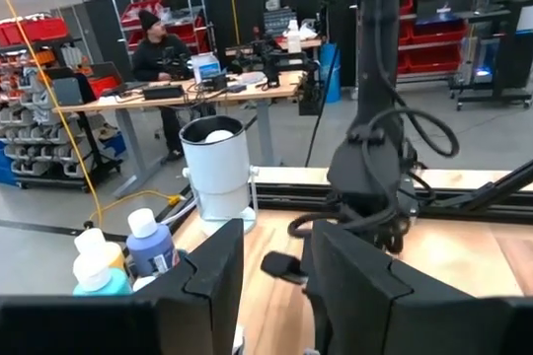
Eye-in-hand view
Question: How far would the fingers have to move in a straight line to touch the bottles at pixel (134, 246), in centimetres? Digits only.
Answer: 28.9

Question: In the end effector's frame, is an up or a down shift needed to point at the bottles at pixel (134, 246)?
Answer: down

